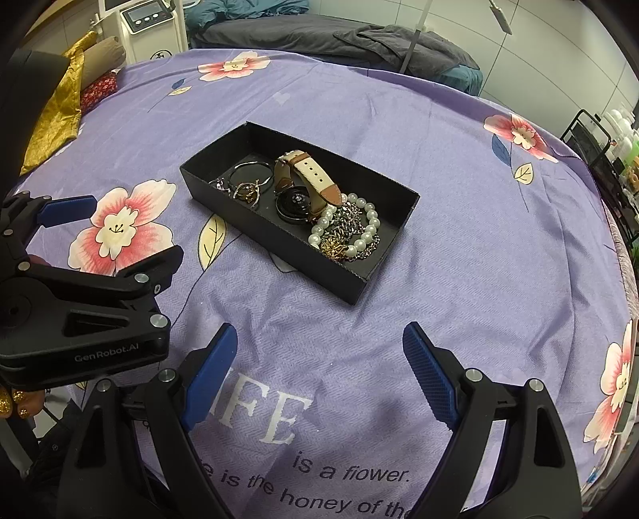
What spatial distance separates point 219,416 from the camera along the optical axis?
5.06 inches

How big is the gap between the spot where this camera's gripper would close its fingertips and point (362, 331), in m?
0.049

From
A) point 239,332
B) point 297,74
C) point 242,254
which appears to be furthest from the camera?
point 297,74

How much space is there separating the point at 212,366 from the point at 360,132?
1.002 feet

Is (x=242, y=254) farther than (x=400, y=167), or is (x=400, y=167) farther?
(x=400, y=167)

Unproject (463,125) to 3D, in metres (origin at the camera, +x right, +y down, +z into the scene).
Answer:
(0.237, -0.217, 0.309)

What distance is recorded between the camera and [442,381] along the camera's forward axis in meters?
0.068

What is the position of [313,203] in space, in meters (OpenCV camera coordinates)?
(-0.004, -0.042, 0.188)

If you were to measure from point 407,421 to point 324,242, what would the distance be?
14.6 cm

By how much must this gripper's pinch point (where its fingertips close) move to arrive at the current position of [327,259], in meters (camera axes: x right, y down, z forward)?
(0.004, -0.036, 0.022)

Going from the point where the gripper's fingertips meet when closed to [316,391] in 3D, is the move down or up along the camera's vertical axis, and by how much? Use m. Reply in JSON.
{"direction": "down", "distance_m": 0.050}

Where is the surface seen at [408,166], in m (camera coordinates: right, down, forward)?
(0.104, -0.106, 0.257)

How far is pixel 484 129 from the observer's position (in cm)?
31.6

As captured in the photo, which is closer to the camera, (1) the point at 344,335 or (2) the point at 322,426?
(2) the point at 322,426

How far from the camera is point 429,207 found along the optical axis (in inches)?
8.90

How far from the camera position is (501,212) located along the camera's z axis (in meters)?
0.227

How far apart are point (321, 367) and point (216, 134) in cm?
30.3

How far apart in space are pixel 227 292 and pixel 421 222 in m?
0.181

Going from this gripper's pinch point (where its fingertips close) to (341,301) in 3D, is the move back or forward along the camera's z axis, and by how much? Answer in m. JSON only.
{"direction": "forward", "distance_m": 0.048}

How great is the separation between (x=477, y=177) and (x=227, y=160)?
0.997ft

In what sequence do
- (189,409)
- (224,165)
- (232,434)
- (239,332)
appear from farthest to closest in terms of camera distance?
1. (224,165)
2. (239,332)
3. (232,434)
4. (189,409)

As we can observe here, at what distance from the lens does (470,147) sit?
0.285 metres

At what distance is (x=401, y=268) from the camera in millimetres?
191

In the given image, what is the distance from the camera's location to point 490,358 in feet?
0.492

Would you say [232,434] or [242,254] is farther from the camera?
[242,254]

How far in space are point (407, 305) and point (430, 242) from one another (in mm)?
67

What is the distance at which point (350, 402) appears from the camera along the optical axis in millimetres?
139
